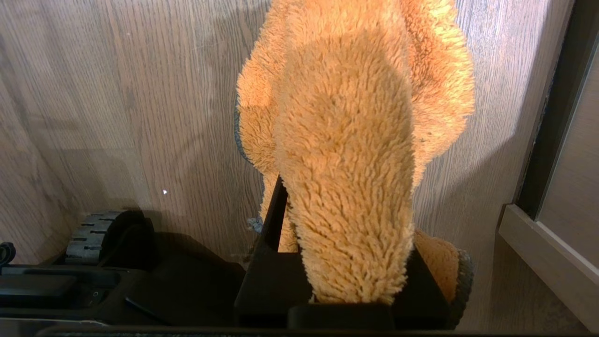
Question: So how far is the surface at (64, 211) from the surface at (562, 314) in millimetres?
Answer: ~977 millimeters

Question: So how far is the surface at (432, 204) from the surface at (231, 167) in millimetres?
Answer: ~344 millimeters

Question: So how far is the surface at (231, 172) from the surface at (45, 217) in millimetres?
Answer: ~368 millimeters

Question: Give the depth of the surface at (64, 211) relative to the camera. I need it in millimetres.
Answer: ~538 millimeters

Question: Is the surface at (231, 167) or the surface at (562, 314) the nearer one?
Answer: the surface at (231, 167)

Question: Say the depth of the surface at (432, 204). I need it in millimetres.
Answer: ~508 millimeters

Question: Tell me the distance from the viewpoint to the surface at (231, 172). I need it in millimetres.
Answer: ~496 millimeters

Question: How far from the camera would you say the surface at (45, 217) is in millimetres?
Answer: ~545 millimeters

